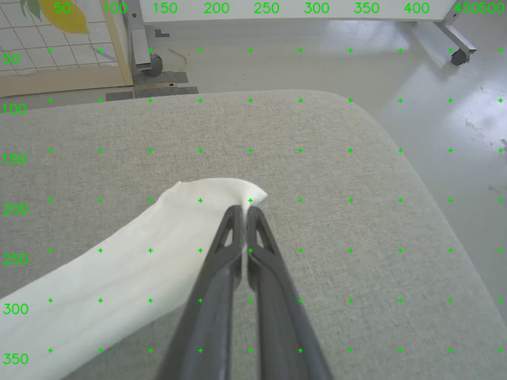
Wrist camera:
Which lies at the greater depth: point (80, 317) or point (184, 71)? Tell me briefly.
Looks like point (184, 71).
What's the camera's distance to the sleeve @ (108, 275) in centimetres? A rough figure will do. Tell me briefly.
About 15 centimetres.
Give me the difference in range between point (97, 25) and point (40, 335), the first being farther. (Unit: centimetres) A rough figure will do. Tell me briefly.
41 centimetres, approximately.
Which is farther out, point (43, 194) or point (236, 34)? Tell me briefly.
point (236, 34)
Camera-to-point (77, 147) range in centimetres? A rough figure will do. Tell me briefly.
Maybe 21 centimetres.
